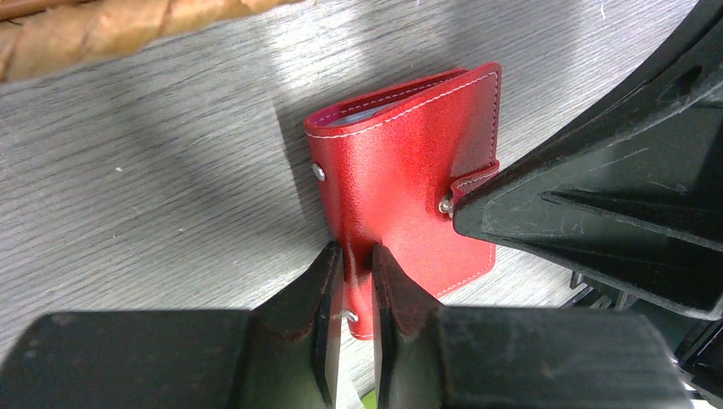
Looking at the gripper, is the woven brown tray at (x=76, y=31) off to its left or its right? Left
I want to know how far the woven brown tray at (x=76, y=31) is from the camera. A rough figure will do. Say it as you would aloud. Eight centimetres
Where's the wallet at (x=402, y=141) relative to the claw, left or right? Right
What's the distance from my viewpoint to the wallet at (x=402, y=141)? A rough figure will do. Say it as you would aloud. Twelve centimetres
